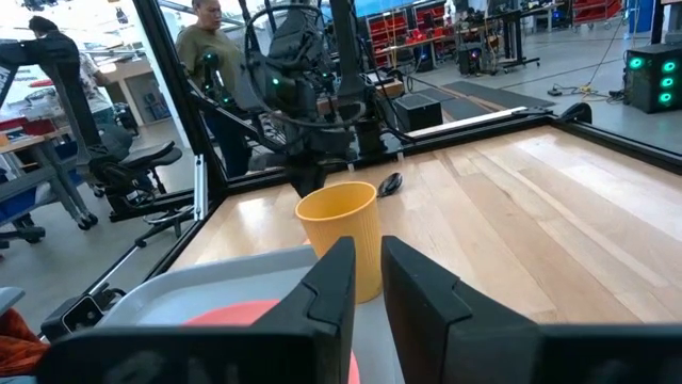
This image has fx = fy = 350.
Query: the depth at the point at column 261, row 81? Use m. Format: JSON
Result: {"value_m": 0.46}
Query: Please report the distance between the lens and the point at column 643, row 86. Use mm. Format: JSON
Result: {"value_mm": 3229}
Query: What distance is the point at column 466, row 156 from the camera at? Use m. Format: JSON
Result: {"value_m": 0.68}
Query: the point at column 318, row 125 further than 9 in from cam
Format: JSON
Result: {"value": true}
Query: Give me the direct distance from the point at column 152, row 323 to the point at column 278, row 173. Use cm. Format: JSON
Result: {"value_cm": 46}
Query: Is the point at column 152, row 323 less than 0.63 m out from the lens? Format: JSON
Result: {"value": true}
